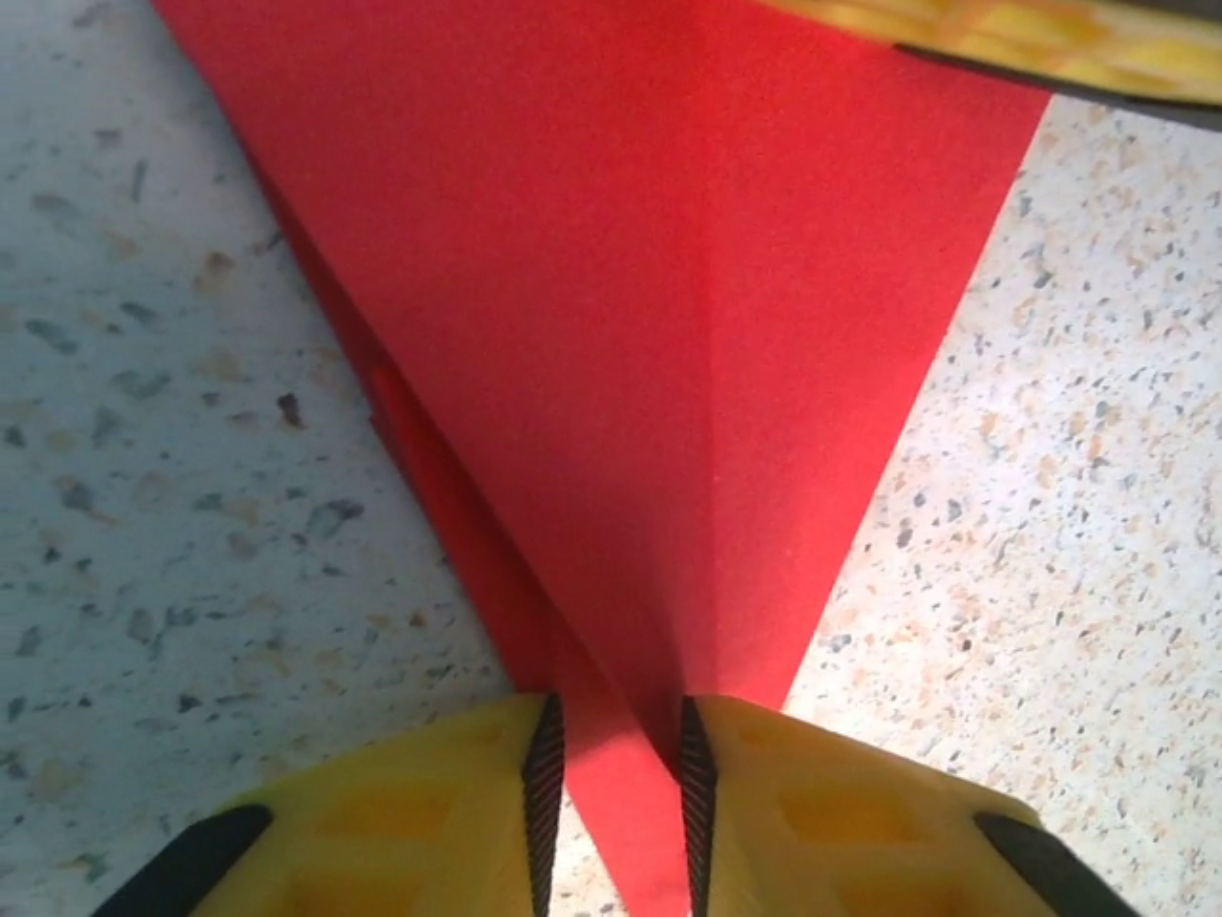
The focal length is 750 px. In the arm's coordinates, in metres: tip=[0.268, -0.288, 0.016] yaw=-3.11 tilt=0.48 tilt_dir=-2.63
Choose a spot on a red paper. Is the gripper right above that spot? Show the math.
Red paper: pixel (638, 253)
Going straight down, the gripper lands at: (608, 713)
Gap right in the picture: about 0.004 m
Gap up in the picture: about 0.058 m
Picture right, in the arm's axes = (cos(yaw), sin(yaw)) = (cos(-3.11), sin(-3.11)) = (-1.000, -0.032)
Picture up, in the arm's axes = (-sin(yaw), cos(yaw)) = (0.032, -1.000)
Move = gap right * picture right + gap up * picture up = 0.004 * (-1.000, -0.032) + 0.058 * (0.032, -1.000) = (-0.002, -0.058) m
New position = tip + move = (0.268, -0.288) + (-0.002, -0.058) = (0.266, -0.346) m
Distance to move = sqrt((-0.002)^2 + (-0.058)^2) = 0.058 m
Lined up (within 0.02 m)? 0.058 >= 0.02, so no
